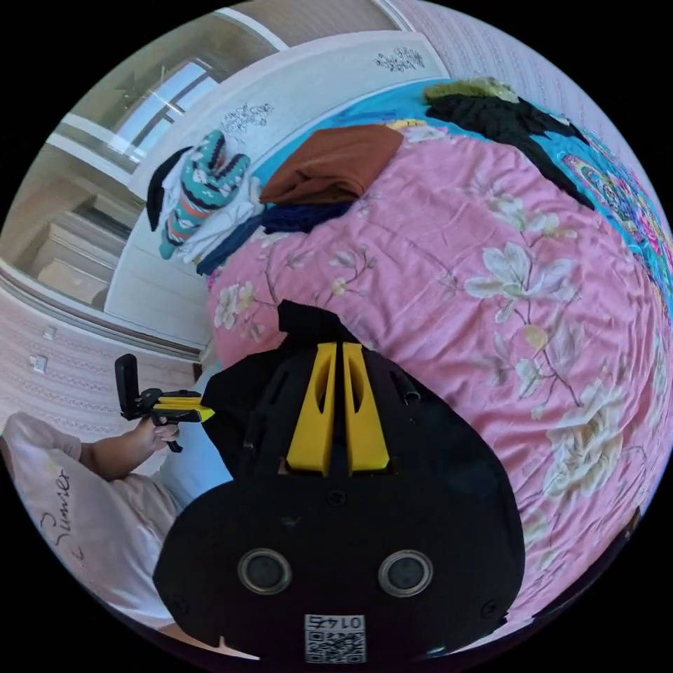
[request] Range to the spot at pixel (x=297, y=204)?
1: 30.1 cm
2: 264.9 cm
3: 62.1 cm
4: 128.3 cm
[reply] 1
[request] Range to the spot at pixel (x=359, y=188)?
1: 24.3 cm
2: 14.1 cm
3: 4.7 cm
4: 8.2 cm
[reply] 1
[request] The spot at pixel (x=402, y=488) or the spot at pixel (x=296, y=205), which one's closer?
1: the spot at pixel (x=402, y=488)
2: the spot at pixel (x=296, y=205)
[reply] 1
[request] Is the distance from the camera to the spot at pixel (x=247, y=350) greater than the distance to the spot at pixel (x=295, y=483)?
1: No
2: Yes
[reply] 2
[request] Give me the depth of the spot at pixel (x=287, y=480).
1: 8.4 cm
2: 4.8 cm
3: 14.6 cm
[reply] 2
